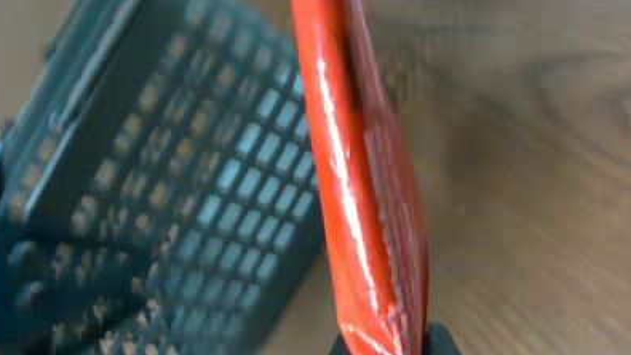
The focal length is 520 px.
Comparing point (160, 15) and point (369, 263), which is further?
point (160, 15)

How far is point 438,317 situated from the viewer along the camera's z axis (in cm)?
41.0

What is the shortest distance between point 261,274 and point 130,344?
131 millimetres

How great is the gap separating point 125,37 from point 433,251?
289mm

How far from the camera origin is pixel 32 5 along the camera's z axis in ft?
2.44

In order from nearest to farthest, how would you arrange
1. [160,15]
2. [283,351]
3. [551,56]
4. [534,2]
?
[160,15] → [551,56] → [534,2] → [283,351]

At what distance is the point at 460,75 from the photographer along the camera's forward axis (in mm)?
495

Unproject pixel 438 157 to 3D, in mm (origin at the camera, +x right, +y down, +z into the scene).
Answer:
(116, -19, 477)

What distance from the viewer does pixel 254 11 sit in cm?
43.7

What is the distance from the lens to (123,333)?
1.562 ft

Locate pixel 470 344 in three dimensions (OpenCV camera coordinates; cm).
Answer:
(11.7, 12.6, 37.8)

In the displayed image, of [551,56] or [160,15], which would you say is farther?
[551,56]

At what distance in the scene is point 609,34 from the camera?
1.249ft

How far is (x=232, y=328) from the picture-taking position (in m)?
0.54

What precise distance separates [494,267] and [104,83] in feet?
1.02

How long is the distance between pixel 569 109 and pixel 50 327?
36.9 centimetres

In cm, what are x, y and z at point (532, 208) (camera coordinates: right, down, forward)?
(16.6, 2.4, 37.8)

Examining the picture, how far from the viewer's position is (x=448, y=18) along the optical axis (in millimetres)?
544

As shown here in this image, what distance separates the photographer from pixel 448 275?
41.8 centimetres

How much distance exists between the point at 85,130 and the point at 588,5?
0.40m

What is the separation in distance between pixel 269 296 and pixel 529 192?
0.29 meters

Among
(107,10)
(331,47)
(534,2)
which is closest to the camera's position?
(331,47)

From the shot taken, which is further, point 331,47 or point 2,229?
point 2,229
